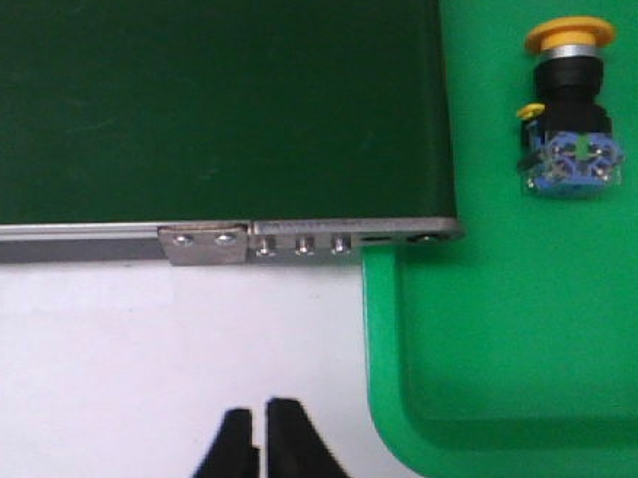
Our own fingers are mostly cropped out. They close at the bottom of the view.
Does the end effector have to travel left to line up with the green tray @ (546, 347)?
No.
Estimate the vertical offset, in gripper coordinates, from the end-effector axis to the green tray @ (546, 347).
7.6 cm down.
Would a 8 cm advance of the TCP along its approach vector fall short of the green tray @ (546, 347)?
Yes.
